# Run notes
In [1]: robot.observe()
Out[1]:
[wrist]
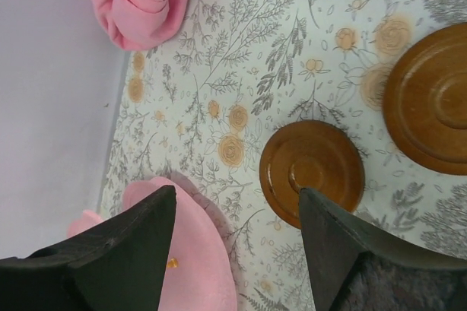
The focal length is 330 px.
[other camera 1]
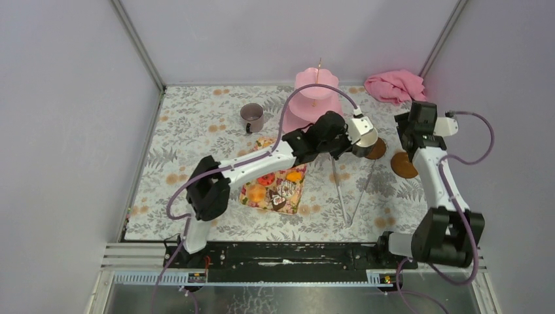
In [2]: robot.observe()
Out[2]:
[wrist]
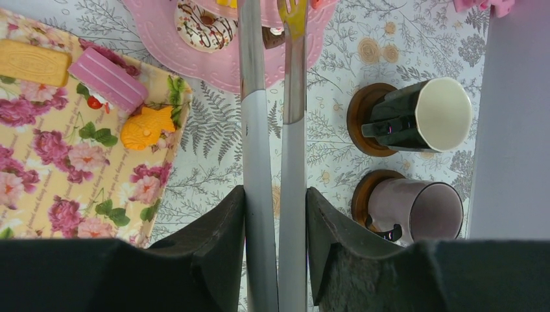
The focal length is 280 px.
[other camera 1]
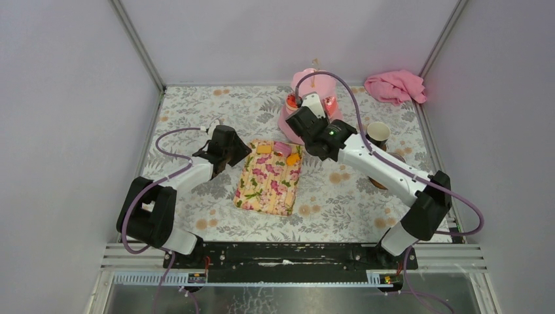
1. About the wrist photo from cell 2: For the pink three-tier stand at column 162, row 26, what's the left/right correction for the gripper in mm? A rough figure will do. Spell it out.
one hundred twenty-eight millimetres left
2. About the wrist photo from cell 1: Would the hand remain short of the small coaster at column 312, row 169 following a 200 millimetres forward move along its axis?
no
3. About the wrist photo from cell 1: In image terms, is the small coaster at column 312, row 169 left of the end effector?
no
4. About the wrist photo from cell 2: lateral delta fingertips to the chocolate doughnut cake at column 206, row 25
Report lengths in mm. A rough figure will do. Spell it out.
seventy-six millimetres left
